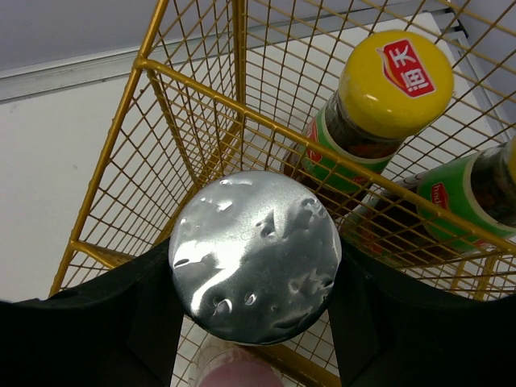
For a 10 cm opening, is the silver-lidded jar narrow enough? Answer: yep
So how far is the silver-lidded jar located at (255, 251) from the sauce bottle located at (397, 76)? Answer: about 6.7 cm
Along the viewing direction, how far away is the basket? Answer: about 11.7 cm
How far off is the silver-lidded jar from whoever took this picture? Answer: about 9.7 cm
